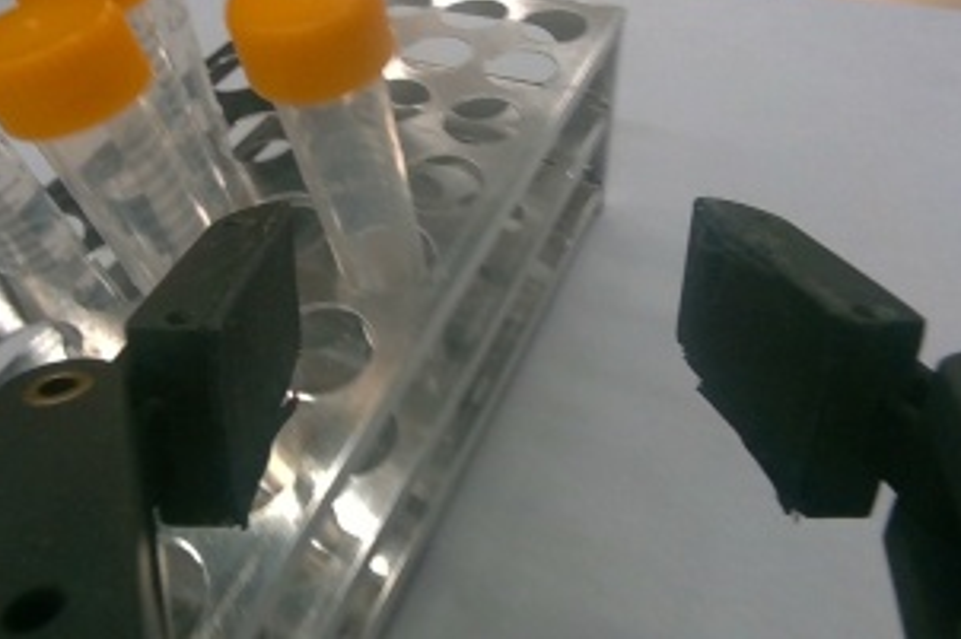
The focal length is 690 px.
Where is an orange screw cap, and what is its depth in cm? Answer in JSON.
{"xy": [52, 58], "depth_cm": 8.5}
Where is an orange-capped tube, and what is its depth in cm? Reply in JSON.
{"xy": [310, 27], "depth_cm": 8.8}
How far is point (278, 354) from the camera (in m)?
0.090
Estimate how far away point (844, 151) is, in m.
0.257
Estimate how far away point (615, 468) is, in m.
0.181
